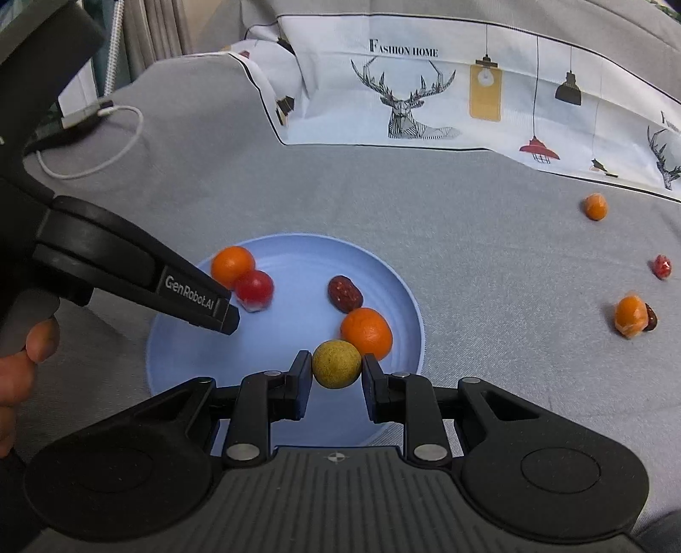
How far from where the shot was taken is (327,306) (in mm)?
249

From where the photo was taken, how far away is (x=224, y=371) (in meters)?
0.211

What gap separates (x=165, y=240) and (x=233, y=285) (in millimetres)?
91

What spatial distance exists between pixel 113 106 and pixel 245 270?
24.0 cm

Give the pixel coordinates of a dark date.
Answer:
(651, 318)

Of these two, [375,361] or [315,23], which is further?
[315,23]

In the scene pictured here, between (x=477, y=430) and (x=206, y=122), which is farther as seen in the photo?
(x=206, y=122)

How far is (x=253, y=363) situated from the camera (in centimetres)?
21.7

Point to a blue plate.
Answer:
[179,374]

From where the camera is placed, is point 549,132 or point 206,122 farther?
point 549,132

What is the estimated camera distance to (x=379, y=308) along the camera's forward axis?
238 millimetres

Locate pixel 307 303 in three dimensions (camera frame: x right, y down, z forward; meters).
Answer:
(-0.025, 0.015, 0.251)

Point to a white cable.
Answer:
(114, 163)

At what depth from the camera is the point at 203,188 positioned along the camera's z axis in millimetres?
323

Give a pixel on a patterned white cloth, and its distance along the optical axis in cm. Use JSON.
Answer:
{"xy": [426, 94], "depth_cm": 48.8}

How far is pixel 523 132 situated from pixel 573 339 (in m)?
0.424

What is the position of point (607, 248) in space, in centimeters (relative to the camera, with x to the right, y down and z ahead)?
(33.1, -4.5, 28.6)

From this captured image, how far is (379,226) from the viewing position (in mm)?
323

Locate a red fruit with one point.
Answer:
[662, 267]

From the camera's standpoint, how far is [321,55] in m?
0.465

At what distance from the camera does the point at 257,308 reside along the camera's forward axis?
23.8cm

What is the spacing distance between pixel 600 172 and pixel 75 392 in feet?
2.479
